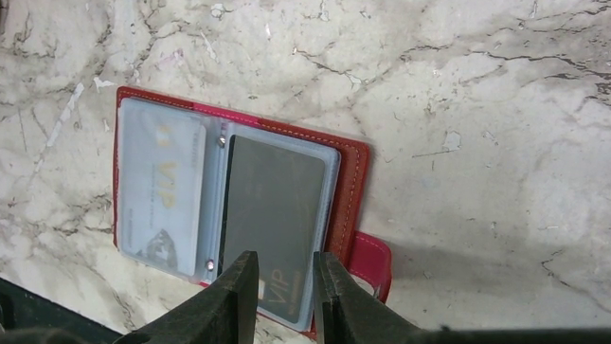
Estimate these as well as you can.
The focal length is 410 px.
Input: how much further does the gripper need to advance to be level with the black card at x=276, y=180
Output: 5.3 centimetres
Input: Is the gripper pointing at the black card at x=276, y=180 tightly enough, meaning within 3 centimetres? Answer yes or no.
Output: Yes
